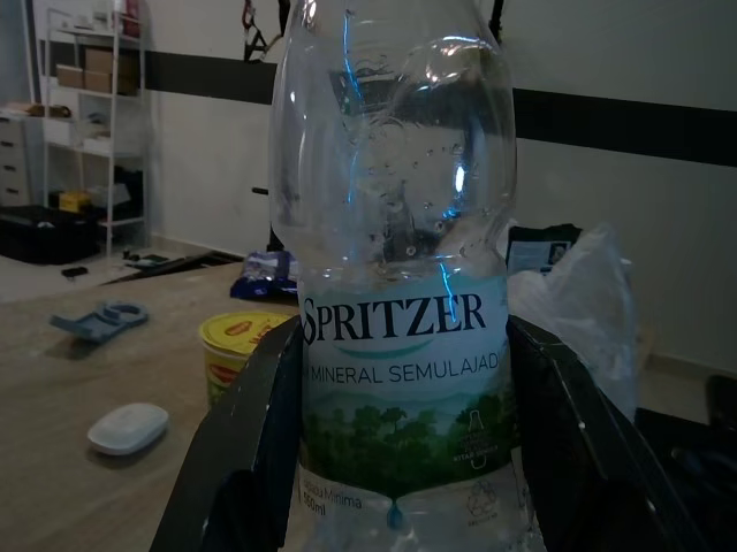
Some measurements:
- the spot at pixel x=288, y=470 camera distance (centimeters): 8.0
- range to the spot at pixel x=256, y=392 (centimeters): 7.6
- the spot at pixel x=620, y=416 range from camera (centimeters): 7.2
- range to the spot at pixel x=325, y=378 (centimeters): 8.8
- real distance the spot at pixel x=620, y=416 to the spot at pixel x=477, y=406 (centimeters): 2.3
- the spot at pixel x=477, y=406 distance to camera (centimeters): 8.5
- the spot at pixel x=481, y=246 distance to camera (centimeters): 9.4
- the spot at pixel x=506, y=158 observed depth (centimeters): 9.9
